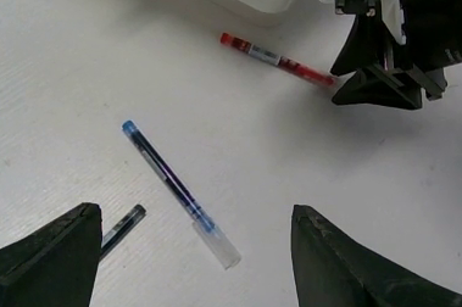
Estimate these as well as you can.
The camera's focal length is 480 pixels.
Copying the photo's arrangement of the red pen at (298, 70) and the blue pen at (218, 244) onto a shelf, which side would the blue pen at (218, 244) occupy, left or right?
A. right B. left
Answer: B
Scanning the image column by column from right to left, which do you reach first, the red pen at (298, 70) or the blue pen at (218, 244)?
A. the blue pen B. the red pen
Answer: B
